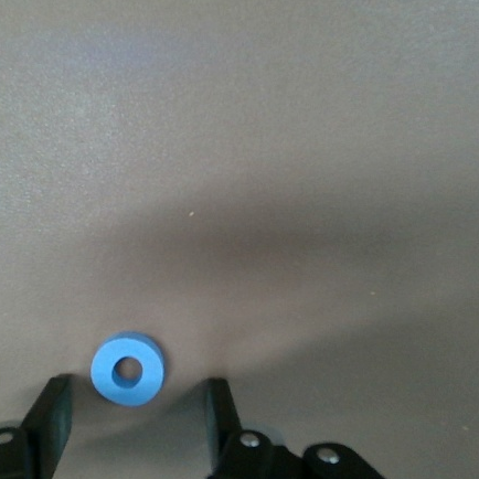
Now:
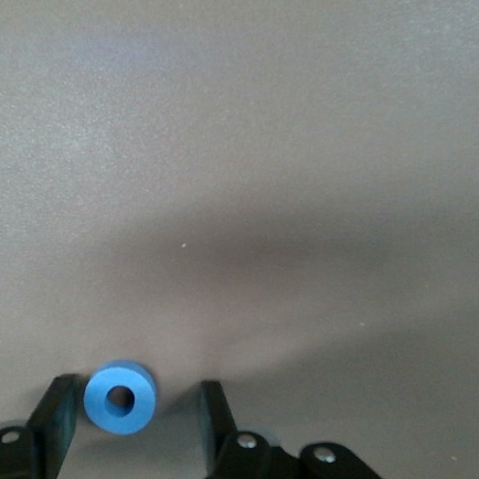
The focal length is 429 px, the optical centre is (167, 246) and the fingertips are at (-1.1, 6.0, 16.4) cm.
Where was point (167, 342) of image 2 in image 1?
[171, 334]
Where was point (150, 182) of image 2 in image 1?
[154, 172]
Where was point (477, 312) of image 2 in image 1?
[478, 303]
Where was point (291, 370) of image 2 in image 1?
[297, 362]
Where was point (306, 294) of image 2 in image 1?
[310, 285]
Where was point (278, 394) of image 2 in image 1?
[284, 387]
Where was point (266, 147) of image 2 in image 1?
[269, 139]
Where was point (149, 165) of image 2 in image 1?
[151, 157]
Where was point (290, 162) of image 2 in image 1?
[293, 156]
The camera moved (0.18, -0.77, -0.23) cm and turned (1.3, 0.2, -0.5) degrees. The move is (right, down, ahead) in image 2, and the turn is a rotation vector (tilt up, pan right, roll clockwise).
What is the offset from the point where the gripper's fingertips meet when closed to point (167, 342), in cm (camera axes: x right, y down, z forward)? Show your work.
Same point in image 1: (171, 334)
Lens distortion: small
Corrected for the turn = (171, 334) rotated by (-1.3, -0.2, 0.5) degrees = (169, 344)
Shift in x = 169 - 167 = 2 px, too small to triangulate
Depth by eye ≈ 15.3 cm
Right of the camera = (x - centre x) · depth / focal length = (167 - 167) · 15.3 / 429 = 0.0 cm
Down from the camera = (y - centre y) · depth / focal length = (342 - 246) · 15.3 / 429 = 3.4 cm
From the fingertips = (right, down, depth) - fingertips = (0.0, 3.4, 15.3) - (-1.1, 6.0, 16.4) = (1.1, -2.6, -1.1) cm
Would the fingertips close on that exact spot? no
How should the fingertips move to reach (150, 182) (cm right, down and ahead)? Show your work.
Same point in image 1: (154, 172)
Lens distortion: small
Corrected for the turn = (154, 172) rotated by (-1.3, -0.2, 0.5) degrees = (153, 182)
Shift in x = 153 - 150 = 3 px, too small to triangulate
Depth by eye ≈ 14.8 cm
Right of the camera = (x - centre x) · depth / focal length = (150 - 167) · 14.8 / 429 = -0.6 cm
Down from the camera = (y - centre y) · depth / focal length = (182 - 246) · 14.8 / 429 = -2.2 cm
From the fingertips = (right, down, depth) - fingertips = (-0.6, -2.2, 14.8) - (-1.1, 6.0, 16.4) = (0.5, -8.2, -1.6) cm
Would the fingertips close on that exact spot? no
